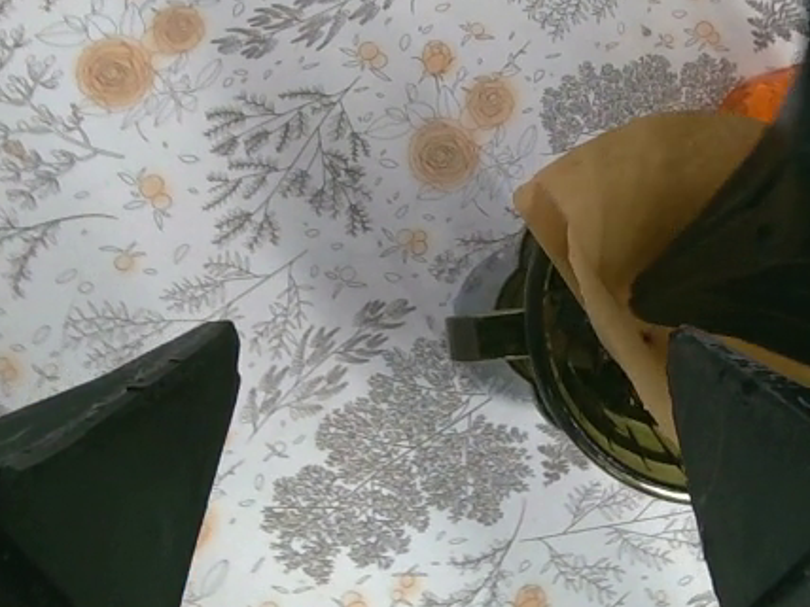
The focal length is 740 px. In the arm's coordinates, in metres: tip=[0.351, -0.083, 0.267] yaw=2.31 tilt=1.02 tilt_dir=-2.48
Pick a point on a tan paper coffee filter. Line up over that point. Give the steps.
Tan paper coffee filter: pixel (612, 201)
Where the gripper would land: (389, 351)
Error right in the image ≈ 0.044 m
Error up in the image ≈ 0.036 m
Image right, in the arm's axes = (cos(yaw), sin(yaw)) = (cos(2.31), sin(2.31)) = (-0.674, 0.739)
Image up, in the arm's axes = (-sin(yaw), cos(yaw)) = (-0.739, -0.674)
Move = error right × image right + error up × image up = 0.044 × (-0.674, 0.739) + 0.036 × (-0.739, -0.674) = (-0.056, 0.008) m
New position = tip + move = (0.351, -0.083) + (-0.056, 0.008) = (0.295, -0.075) m
Length of the move = √((-0.056)² + 0.008²) = 0.057 m
Already lined up (within 0.02 m)? 0.057 ≥ 0.02, so no
